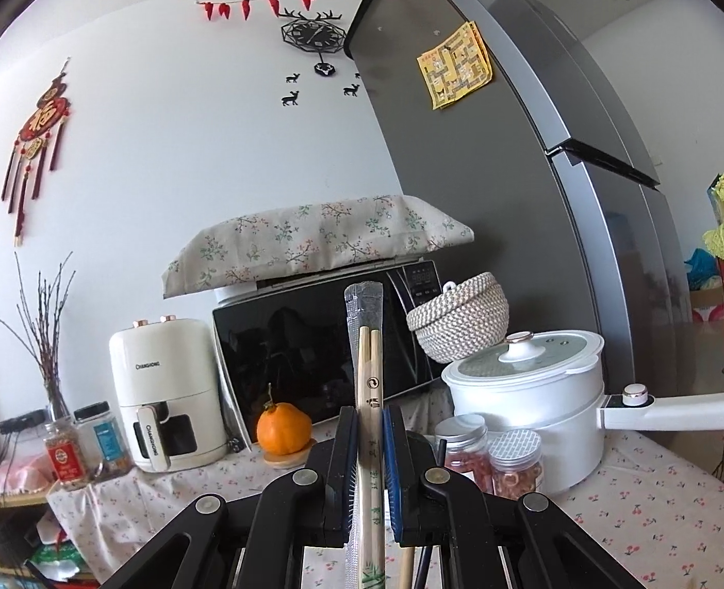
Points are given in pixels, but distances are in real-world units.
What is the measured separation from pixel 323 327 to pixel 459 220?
0.481 meters

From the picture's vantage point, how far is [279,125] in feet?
3.112

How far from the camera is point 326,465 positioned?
0.272 ft

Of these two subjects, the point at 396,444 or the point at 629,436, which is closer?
the point at 396,444

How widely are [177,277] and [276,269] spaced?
165 millimetres

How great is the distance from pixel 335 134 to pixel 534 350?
0.948 metres

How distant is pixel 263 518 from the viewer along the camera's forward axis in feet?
0.187

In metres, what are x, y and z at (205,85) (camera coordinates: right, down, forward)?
(-0.578, -0.798, 0.891)

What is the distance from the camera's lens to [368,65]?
3.309ft

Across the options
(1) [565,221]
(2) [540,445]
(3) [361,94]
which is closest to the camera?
(2) [540,445]

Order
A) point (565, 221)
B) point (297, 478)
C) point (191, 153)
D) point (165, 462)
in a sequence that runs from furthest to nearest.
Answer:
point (191, 153) > point (565, 221) > point (165, 462) > point (297, 478)

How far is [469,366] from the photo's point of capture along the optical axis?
41.7cm

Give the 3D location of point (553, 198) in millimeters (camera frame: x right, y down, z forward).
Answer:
(373, -202, 530)

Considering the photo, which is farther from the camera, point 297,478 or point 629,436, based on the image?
point 629,436

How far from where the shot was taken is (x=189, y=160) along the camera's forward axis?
83.0 cm

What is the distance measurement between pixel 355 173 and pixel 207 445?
883mm

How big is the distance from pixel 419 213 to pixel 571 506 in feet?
1.886

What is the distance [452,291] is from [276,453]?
337 millimetres

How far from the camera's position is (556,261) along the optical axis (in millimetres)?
555

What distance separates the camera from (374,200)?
615mm

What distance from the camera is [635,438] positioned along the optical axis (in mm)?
309

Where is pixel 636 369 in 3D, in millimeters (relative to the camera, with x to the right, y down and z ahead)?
(504, 118, 411)

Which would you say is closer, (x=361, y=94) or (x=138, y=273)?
(x=138, y=273)
